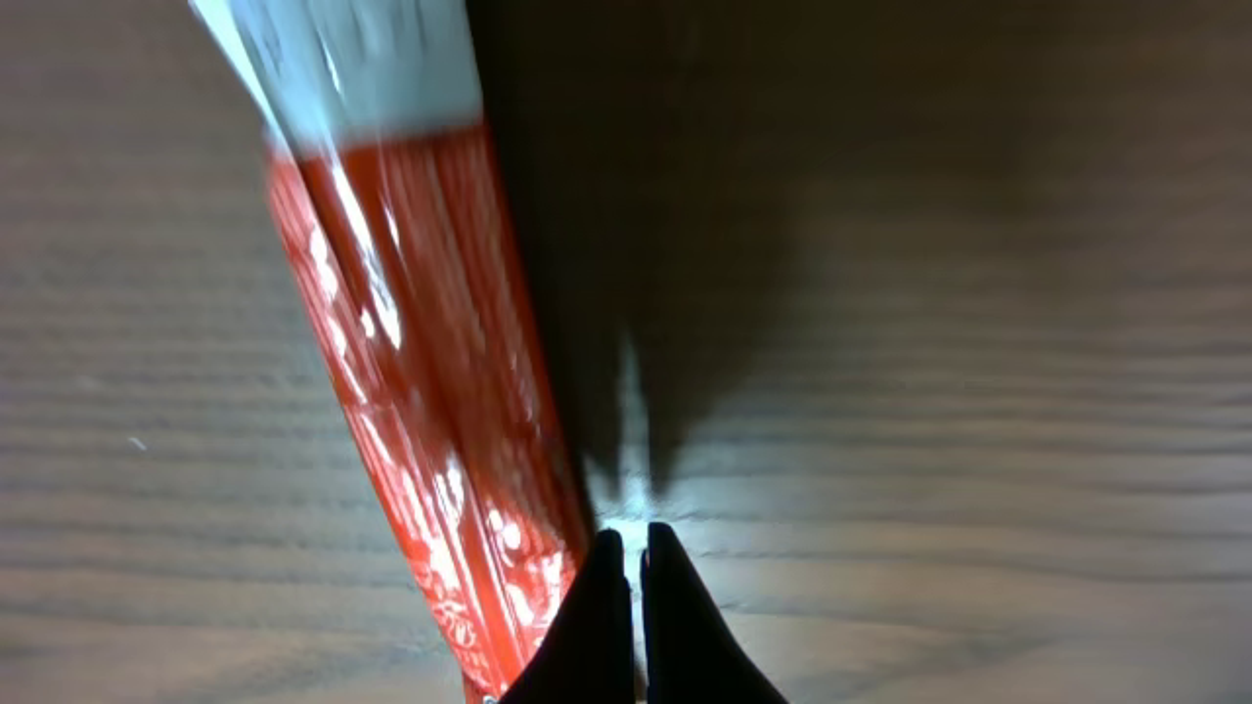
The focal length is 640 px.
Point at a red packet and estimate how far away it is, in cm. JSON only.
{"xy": [355, 67], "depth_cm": 7.1}
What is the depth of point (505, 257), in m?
0.084
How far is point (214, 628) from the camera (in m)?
0.119
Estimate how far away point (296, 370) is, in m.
0.096
